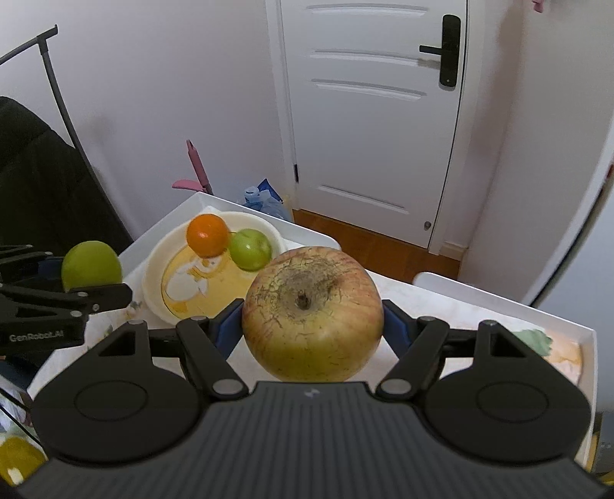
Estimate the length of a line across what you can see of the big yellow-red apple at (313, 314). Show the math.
Real span ≈ 5.9 cm
Edges: (242, 314), (383, 314)
Span in the image = 383 − 242 = 141 px
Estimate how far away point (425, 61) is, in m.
0.84
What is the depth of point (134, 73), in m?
0.64
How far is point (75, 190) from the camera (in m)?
0.51
